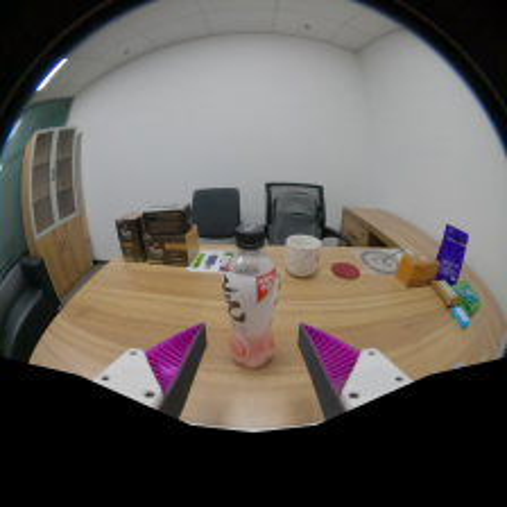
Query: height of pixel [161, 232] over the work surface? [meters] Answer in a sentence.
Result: Pixel [161, 232] is 0.106 m above the work surface.
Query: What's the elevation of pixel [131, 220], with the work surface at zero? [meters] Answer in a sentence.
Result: Measured up from the work surface, pixel [131, 220] is at 0.146 m.
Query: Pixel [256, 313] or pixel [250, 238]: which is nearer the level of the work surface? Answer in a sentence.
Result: The one that's lower is pixel [256, 313].
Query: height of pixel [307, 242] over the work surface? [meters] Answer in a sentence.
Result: Pixel [307, 242] is 0.072 m above the work surface.
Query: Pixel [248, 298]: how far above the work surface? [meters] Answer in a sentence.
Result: Measured up from the work surface, pixel [248, 298] is at 0.146 m.
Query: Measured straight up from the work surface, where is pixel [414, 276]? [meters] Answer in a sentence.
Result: Pixel [414, 276] is 0.037 m above the work surface.
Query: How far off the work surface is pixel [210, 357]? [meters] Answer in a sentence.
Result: Pixel [210, 357] is 0.000 m above the work surface.
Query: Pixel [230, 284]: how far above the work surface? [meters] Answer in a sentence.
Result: Measured up from the work surface, pixel [230, 284] is at 0.157 m.
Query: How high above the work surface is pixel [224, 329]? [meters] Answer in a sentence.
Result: Relative to the work surface, the height of pixel [224, 329] is 0.000 m.
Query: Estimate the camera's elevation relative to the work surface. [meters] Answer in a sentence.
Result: The lens's height over the work surface is 0.274 m.
